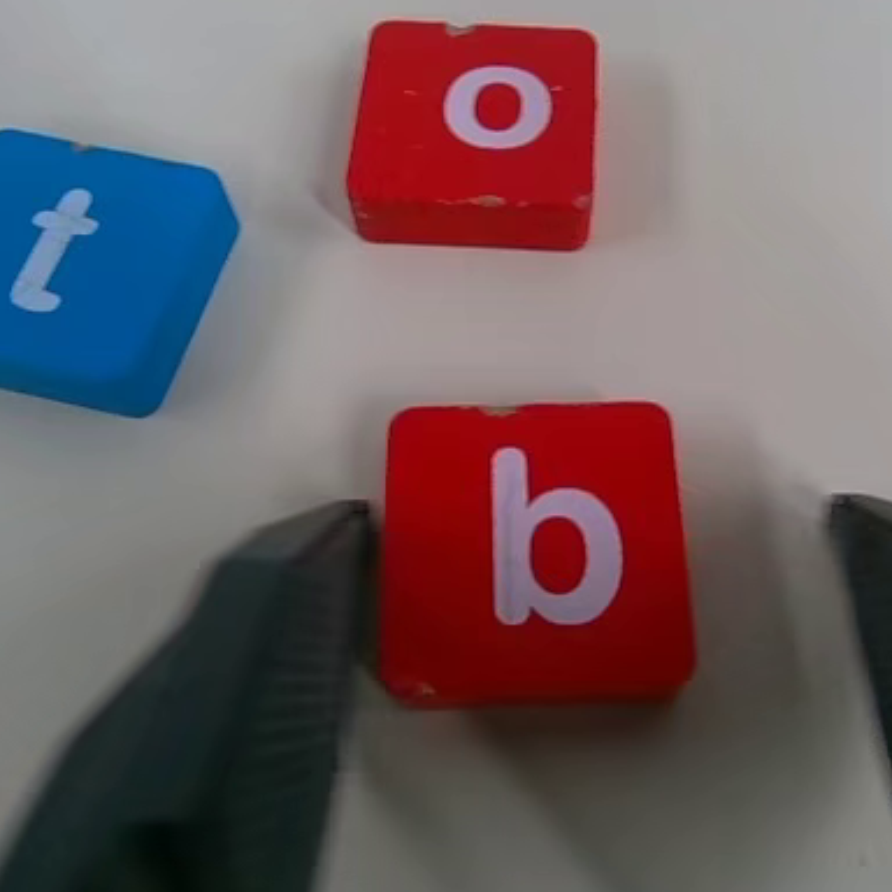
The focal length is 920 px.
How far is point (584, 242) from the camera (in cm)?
12.4
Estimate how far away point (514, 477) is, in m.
0.099
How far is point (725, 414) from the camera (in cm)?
11.7
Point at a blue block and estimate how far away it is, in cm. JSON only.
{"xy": [63, 272], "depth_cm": 10.6}
